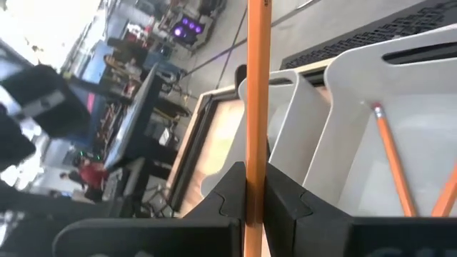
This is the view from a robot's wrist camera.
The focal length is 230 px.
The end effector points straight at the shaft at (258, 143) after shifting 0.0 in to the right and 0.8 in up.
